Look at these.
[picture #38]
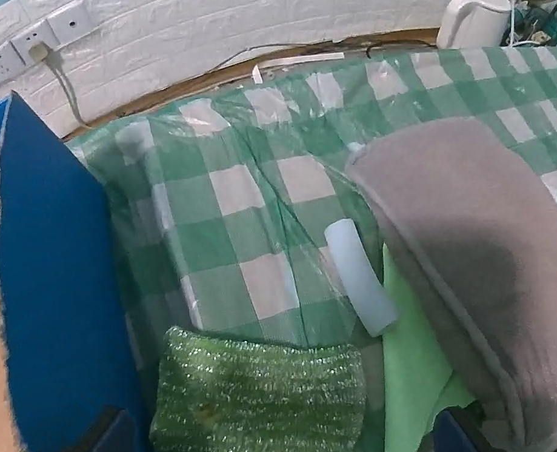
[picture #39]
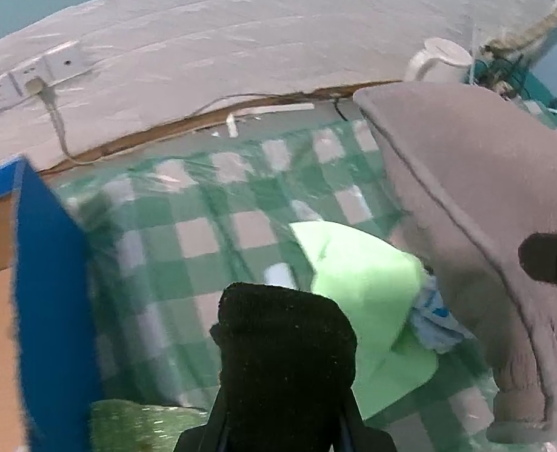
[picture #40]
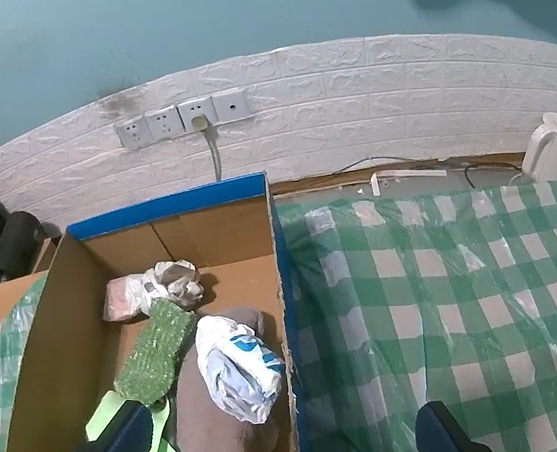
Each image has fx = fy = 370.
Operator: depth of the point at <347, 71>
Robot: 81.5 cm
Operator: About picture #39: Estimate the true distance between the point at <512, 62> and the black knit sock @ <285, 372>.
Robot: 127.5 cm
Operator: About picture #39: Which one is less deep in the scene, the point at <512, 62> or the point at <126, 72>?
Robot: the point at <126, 72>
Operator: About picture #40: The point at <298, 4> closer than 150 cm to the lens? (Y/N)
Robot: Y
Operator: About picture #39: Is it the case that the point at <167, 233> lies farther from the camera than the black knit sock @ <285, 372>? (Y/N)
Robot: Y
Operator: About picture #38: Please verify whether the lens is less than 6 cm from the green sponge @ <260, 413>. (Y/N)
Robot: N
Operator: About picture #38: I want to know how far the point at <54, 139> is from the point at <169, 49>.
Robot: 63.7 cm
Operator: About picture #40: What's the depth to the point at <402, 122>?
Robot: 91.8 cm
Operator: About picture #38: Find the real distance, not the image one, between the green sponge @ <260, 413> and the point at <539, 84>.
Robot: 39.5 cm
